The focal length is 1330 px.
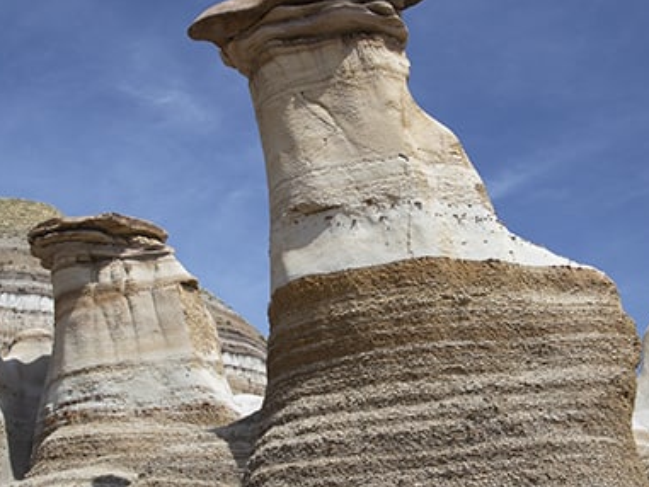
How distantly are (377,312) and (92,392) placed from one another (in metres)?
11.9

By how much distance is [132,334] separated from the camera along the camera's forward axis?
1048 inches

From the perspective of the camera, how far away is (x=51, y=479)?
23.2 m

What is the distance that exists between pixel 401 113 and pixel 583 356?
4168mm

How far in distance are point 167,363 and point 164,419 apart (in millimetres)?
1260

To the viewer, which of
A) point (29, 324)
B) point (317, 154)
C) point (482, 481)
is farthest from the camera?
point (29, 324)

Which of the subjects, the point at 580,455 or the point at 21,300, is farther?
the point at 21,300

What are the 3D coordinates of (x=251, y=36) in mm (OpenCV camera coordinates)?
(-953, -2705, 17421)

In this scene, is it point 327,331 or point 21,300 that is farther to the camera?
point 21,300

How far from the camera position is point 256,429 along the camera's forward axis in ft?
54.8

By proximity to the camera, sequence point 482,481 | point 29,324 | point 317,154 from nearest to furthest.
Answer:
point 482,481 → point 317,154 → point 29,324

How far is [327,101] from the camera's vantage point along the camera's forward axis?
16965 millimetres

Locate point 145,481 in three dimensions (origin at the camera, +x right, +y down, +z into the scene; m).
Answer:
(-2.12, 2.82, 15.94)

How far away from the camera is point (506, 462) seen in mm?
13628

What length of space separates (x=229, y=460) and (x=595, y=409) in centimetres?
471

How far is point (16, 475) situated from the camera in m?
27.5

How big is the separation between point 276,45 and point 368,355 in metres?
4.56

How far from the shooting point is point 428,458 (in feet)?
45.7

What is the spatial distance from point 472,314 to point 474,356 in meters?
0.58

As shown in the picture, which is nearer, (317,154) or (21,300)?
(317,154)

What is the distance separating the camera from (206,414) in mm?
25390

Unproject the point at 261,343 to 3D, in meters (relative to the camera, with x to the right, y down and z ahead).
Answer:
(-3.09, 4.91, 65.81)

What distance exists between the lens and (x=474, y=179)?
1694cm
